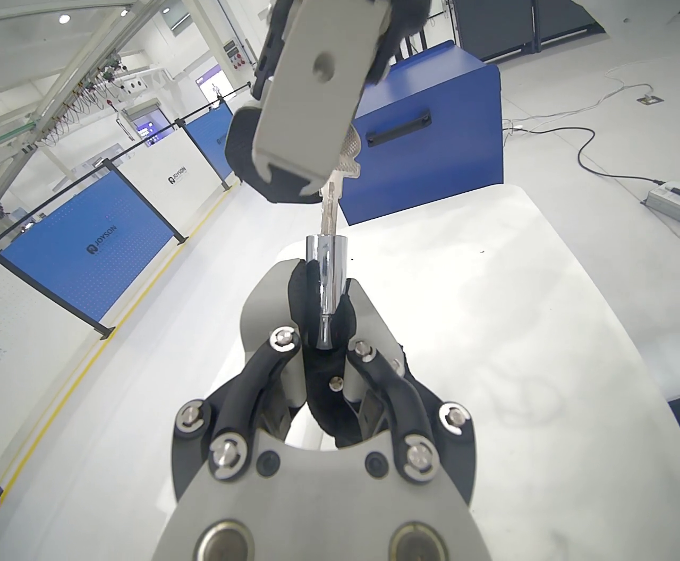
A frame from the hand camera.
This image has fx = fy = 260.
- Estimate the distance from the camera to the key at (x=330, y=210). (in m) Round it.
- Roughly 0.1 m
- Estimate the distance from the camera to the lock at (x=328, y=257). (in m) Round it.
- Roughly 0.1 m
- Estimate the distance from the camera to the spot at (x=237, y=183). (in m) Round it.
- Roughly 4.4 m
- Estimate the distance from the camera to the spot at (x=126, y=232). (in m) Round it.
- Roughly 2.7 m
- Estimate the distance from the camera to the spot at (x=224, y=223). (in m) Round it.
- Roughly 3.1 m
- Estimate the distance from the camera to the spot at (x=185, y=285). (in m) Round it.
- Roughly 2.4 m
